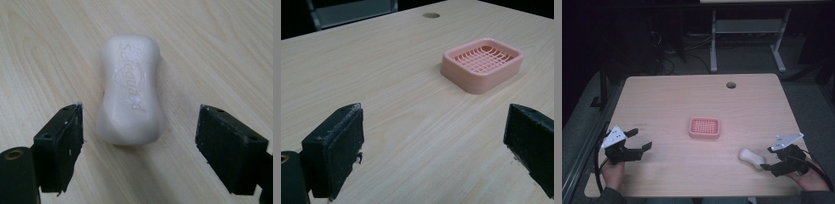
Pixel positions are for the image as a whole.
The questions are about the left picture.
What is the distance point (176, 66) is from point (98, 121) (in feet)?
0.299

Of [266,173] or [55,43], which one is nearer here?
[266,173]

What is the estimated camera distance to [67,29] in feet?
0.586

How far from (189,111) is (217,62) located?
0.058 metres

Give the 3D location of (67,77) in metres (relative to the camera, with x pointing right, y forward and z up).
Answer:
(-0.062, 0.163, 0.023)

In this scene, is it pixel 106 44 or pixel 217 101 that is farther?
pixel 217 101

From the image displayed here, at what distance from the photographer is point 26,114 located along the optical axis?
149 millimetres

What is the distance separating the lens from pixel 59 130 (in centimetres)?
7.0

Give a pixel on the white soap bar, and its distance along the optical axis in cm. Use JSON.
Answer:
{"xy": [131, 92], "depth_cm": 13.3}

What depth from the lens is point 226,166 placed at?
0.260 ft

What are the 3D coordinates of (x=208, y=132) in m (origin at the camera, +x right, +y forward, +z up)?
(0.034, 0.092, -0.015)

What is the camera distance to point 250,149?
6.9cm

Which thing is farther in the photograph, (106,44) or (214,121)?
(106,44)

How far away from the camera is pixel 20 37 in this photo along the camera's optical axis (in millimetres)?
171

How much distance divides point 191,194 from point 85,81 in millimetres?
127

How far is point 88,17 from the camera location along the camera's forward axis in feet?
0.607

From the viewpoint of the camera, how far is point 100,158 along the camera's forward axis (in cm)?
14.6

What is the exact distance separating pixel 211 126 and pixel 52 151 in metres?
0.070
